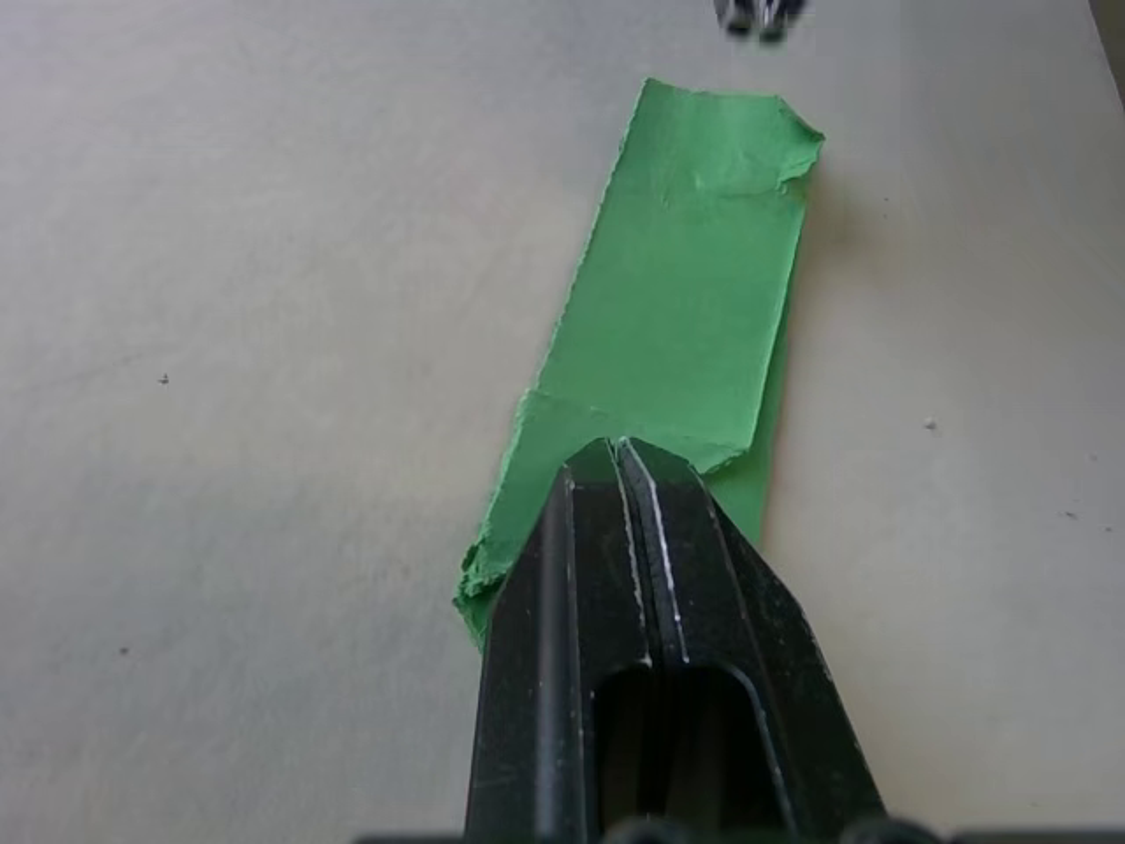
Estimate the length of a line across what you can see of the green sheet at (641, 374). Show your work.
Actual size ≈ 3.9 cm
Opposite edges: (552, 343), (774, 422)
Apparent size = sqrt((774 - 552)^2 + (422 - 343)^2) = 236 px
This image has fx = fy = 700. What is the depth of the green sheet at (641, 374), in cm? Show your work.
Distance = focal length * actual size / apparent size = 700 * 3.9 / 236 = 11.6 cm
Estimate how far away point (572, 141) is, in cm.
13.7
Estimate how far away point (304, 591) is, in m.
0.092
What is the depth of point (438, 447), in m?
0.104
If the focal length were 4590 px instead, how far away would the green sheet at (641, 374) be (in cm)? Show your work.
Distance = focal length * actual size / apparent size = 4590 * 3.9 / 236 = 75.9 cm
